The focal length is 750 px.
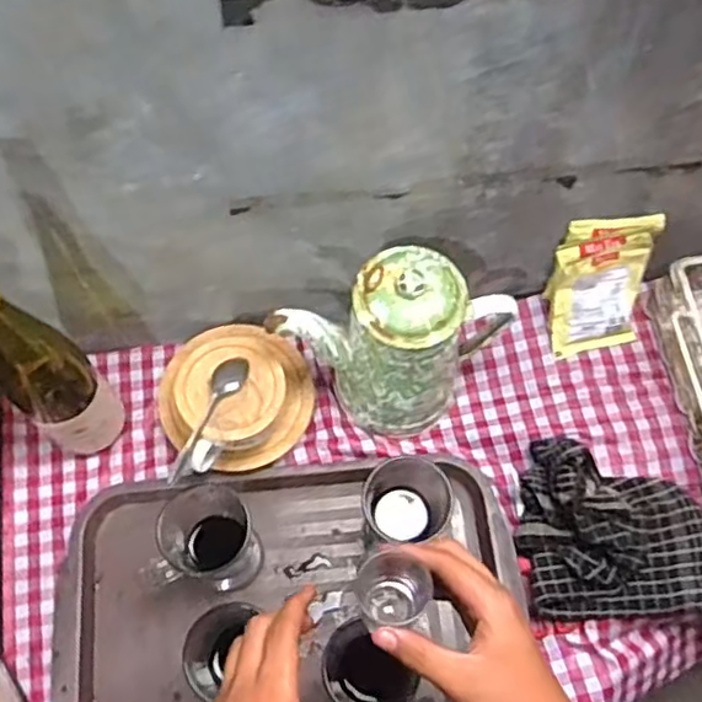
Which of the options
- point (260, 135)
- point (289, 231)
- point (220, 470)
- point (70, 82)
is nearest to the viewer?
point (70, 82)

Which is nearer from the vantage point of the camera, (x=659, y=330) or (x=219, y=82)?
(x=219, y=82)

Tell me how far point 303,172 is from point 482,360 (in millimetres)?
318

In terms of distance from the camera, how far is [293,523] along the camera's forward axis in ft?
2.462

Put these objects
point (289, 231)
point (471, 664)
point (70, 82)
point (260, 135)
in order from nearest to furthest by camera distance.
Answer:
point (471, 664) → point (70, 82) → point (260, 135) → point (289, 231)

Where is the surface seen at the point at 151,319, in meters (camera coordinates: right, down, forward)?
(-0.205, -0.032, 0.777)

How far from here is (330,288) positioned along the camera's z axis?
74.2 centimetres

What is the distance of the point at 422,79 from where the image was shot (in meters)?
0.520

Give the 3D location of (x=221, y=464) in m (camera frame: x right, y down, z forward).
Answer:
(-0.128, 0.113, 0.737)

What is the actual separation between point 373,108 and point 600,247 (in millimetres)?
310

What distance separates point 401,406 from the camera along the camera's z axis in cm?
72.6

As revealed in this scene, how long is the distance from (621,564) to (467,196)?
36.6 cm

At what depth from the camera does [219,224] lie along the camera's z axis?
64.4 centimetres

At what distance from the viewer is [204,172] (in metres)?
0.580

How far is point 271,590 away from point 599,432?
36.5 cm

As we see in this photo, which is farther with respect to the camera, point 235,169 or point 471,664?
point 235,169

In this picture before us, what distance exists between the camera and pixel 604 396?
2.534 feet

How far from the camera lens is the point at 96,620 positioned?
2.306 feet

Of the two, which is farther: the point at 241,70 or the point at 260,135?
the point at 260,135

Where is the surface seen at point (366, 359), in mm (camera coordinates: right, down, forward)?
(14, 9, 680)

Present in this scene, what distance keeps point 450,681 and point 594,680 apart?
0.332 m

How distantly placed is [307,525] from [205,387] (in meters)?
0.180

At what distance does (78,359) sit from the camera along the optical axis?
0.663 m
